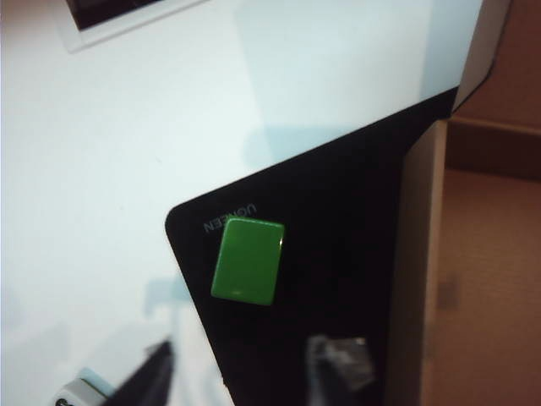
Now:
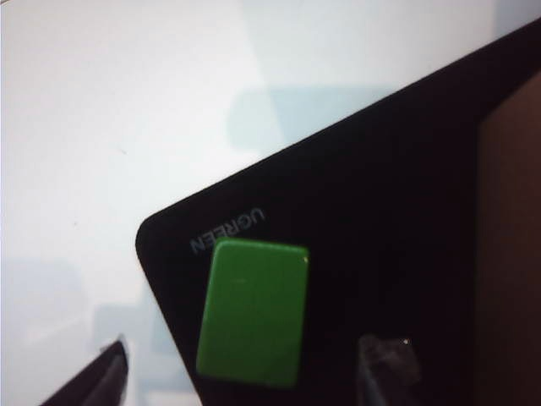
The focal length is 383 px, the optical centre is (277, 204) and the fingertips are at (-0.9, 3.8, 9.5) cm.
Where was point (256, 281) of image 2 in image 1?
[252, 242]
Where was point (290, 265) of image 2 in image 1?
[272, 234]
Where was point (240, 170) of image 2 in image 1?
[241, 178]
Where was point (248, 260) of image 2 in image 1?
[247, 229]
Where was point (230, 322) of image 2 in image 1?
[234, 266]
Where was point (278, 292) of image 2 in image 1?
[264, 249]
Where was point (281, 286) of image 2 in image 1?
[267, 246]
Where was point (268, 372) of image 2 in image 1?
[255, 295]
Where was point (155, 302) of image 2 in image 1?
[177, 262]
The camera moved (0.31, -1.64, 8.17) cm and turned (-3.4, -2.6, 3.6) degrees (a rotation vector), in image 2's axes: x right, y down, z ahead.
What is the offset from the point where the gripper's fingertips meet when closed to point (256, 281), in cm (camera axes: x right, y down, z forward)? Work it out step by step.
Same point in image 1: (252, 242)
Lens distortion: small
Corrected for the turn = (252, 242) rotated by (3.4, 2.6, -3.6) degrees = (271, 220)
Parallax in y = 220 − 281 = -61 px
Pixels from centre = 220 − 204 = 16 px
Depth = (focal length × move down − pixels from centre × move ahead) / parallax = (383 × (-1.64) − 16 × 8.17) / (-61) = (-628.12 − 130.72) / (-61) = -758.84 / (-61) = 12.4 cm
Right of the camera = (x − centre x) × depth / focal length = (256 − 277) × 12.4 / 383 = -0.7 cm
Down from the camera = (y − centre y) × depth / focal length = (281 − 204) × 12.4 / 383 = 2.5 cm
Offset = (right, down, depth) − fingertips = (-0.7, 2.5, 12.4) − (-0.9, 3.8, 9.5) = (0.2, -1.3, 2.9) cm
Between the fingers? no
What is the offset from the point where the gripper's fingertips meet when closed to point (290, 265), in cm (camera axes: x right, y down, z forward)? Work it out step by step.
Same point in image 1: (272, 234)
Lens distortion: small
Corrected for the turn = (272, 234) rotated by (3.4, 2.6, -3.6) degrees = (291, 211)
Parallax in y = 211 − 265 = -54 px
Pixels from centre = 211 − 204 = 7 px
Depth = (focal length × move down − pixels from centre × move ahead) / parallax = (383 × (-1.64) − 7 × 8.17) / (-54) = (-628.12 − 57.19) / (-54) = -685.31 / (-54) = 12.7 cm
Right of the camera = (x − centre x) × depth / focal length = (290 − 277) × 12.7 / 383 = 0.4 cm
Down from the camera = (y − centre y) × depth / focal length = (265 − 204) × 12.7 / 383 = 2.0 cm
Offset = (right, down, depth) − fingertips = (0.4, 2.0, 12.7) − (-0.9, 3.8, 9.5) = (1.3, -1.8, 3.2) cm
Between the fingers? no
